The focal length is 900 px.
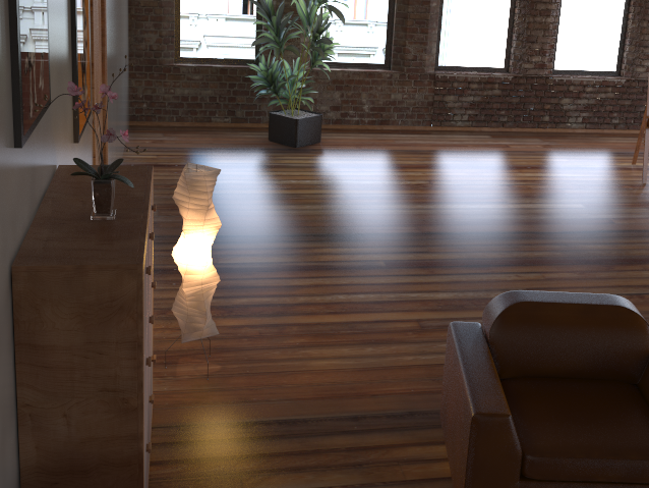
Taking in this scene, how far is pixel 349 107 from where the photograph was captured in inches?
404

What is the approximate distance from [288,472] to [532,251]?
3357 mm

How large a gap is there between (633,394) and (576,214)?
3933 millimetres

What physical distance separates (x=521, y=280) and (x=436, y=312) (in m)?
0.87

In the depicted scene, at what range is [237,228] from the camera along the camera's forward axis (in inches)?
274

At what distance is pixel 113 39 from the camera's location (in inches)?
288

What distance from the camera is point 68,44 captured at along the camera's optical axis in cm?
434

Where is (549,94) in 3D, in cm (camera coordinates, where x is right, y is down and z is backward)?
(270, -179, -1056)

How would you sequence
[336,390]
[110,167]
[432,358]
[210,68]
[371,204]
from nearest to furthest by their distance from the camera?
[110,167]
[336,390]
[432,358]
[371,204]
[210,68]

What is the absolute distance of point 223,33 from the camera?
9.90 metres

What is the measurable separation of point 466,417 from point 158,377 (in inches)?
73.1

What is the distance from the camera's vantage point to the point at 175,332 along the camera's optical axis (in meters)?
5.27

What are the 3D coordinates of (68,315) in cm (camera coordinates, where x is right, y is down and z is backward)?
(-82, 23, -302)

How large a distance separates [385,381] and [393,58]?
6.10 meters

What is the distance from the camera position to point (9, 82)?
285cm

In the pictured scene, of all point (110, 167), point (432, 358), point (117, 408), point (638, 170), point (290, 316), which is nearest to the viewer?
point (117, 408)

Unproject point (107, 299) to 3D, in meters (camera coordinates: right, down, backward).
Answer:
(-0.70, 0.17, -3.02)

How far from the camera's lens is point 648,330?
3.99 m

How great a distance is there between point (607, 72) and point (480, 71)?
5.43 feet

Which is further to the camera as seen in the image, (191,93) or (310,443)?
(191,93)

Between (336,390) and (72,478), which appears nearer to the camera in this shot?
(72,478)

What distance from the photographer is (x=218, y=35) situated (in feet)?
32.5
